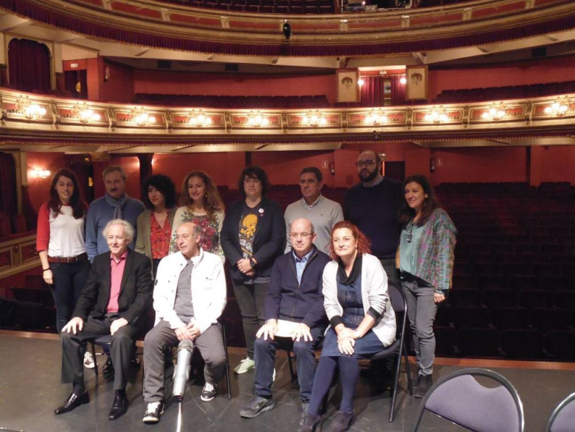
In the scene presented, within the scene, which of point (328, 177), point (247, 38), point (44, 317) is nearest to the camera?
point (44, 317)

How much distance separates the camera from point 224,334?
292cm

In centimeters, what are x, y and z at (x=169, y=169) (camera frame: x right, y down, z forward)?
(-358, -140, 1477)

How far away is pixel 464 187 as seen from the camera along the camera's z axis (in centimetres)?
1355

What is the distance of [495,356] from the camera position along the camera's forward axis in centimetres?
427

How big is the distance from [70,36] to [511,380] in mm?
11062

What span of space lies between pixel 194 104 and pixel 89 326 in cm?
1122

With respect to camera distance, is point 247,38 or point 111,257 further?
point 247,38

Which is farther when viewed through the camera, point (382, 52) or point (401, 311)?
point (382, 52)

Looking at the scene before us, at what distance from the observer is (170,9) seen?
458 inches

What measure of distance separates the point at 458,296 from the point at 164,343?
3345 millimetres

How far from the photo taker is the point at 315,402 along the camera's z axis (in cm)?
250

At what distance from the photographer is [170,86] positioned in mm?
14430

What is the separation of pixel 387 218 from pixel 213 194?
3.86ft

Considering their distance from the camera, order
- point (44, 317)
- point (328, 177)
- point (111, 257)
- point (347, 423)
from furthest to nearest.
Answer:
point (328, 177), point (44, 317), point (111, 257), point (347, 423)

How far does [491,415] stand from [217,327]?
160cm

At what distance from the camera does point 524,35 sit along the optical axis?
1088 cm

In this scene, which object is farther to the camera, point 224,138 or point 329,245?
point 224,138

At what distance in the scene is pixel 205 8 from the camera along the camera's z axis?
1225 centimetres

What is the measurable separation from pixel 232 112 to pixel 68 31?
166 inches

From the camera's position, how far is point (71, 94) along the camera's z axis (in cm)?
1180

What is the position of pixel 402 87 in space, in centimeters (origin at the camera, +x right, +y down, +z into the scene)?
(347, -389, 1479)

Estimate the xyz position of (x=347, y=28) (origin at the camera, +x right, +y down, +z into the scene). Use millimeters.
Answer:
(1597, -4954, 12938)
